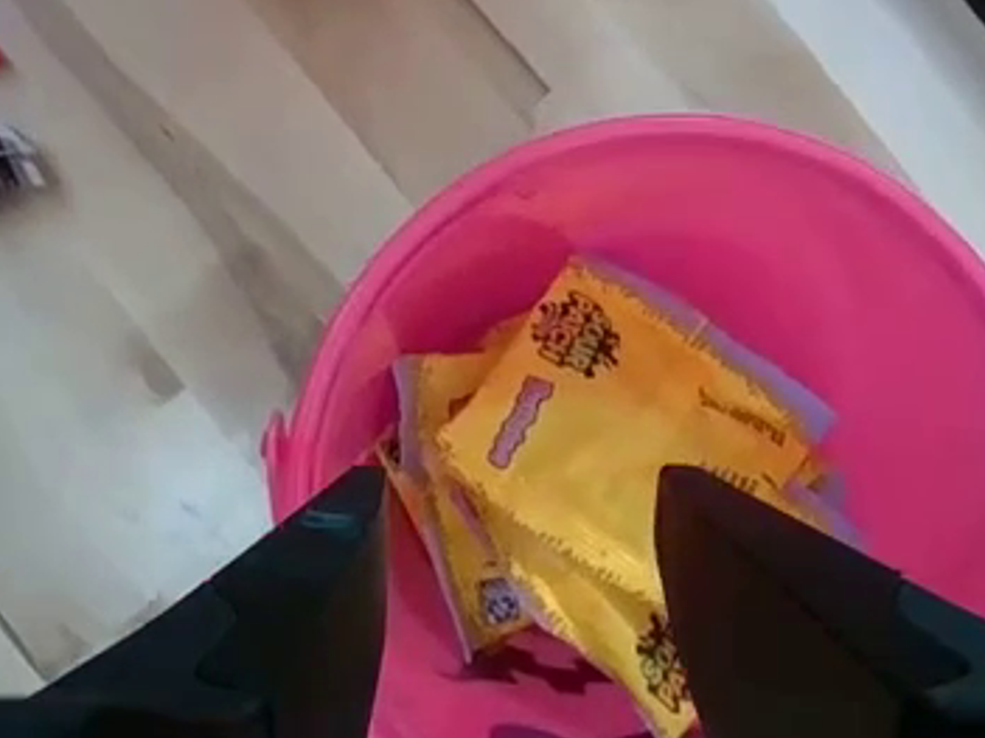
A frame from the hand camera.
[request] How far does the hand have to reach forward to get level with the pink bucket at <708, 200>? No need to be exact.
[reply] 10 cm
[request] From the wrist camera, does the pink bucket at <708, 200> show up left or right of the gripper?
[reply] right
